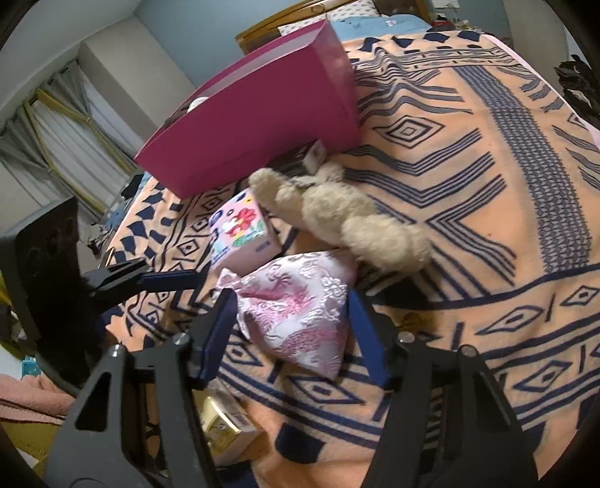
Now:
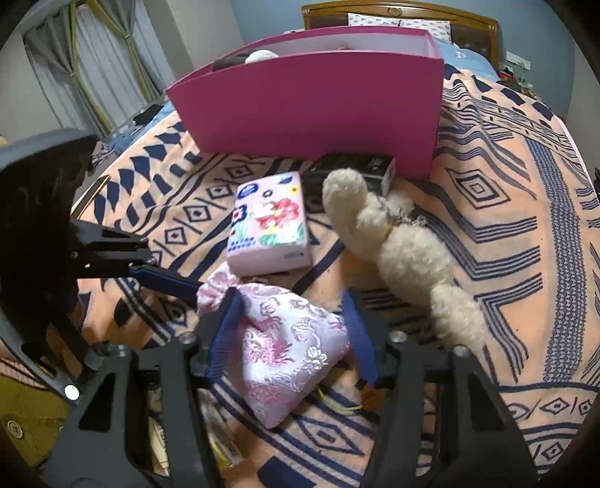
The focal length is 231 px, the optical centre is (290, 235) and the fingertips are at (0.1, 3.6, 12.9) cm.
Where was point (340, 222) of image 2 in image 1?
[275, 209]
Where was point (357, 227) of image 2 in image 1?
[280, 207]
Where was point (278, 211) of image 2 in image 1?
[240, 220]
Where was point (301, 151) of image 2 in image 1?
[252, 167]
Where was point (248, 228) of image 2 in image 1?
[222, 242]
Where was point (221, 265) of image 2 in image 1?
[222, 272]
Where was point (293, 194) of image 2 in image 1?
[248, 203]
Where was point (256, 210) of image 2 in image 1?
[225, 227]
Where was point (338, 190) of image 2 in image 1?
[256, 187]
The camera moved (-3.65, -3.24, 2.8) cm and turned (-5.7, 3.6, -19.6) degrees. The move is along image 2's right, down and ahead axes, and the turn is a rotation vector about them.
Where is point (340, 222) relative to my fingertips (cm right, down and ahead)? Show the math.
Match in image 1: (275, 209)
Lens distortion: small
Without the rotation = (275, 209) rotated by (5.7, -3.6, 19.6) degrees = (274, 180)
Disparity in x = 274 - 340 = -66 px
Pixels from centre = 274 - 290 = -16 px
Depth = (focal length · move right - pixels from centre · move ahead) / disparity = (231 · (-3.65) - (-16) · 2.8) / (-66) = (-843.15 - (-44.8)) / (-66) = -798.35 / (-66) = 12.1 cm
Right of the camera = (x - centre x) · depth / focal length = (340 - 290) · 12.1 / 231 = 2.6 cm
Down from the camera = (y - centre y) · depth / focal length = (222 - 235) · 12.1 / 231 = -0.7 cm
From the fingertips = (right, down, depth) - fingertips = (2.6, -0.7, 12.1) - (0.1, 3.6, 12.9) = (2.5, -4.3, -0.8) cm
Between the fingers? no
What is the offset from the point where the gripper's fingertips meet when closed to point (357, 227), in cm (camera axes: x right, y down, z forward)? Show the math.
Match in image 1: (280, 207)
Lens distortion: small
Without the rotation = (280, 207) rotated by (5.7, -3.6, 19.6) degrees = (280, 179)
Disparity in x = 280 - 357 = -77 px
Pixels from centre = 280 - 290 = -10 px
Depth = (focal length · move right - pixels from centre · move ahead) / disparity = (231 · (-3.65) - (-10) · 2.8) / (-77) = (-843.15 - (-28)) / (-77) = -815.15 / (-77) = 10.6 cm
Right of the camera = (x - centre x) · depth / focal length = (357 - 290) · 10.6 / 231 = 3.1 cm
Down from the camera = (y - centre y) · depth / focal length = (227 - 235) · 10.6 / 231 = -0.4 cm
From the fingertips = (right, down, depth) - fingertips = (3.1, -0.4, 10.6) - (0.1, 3.6, 12.9) = (3.0, -4.0, -2.3) cm
Between the fingers? no
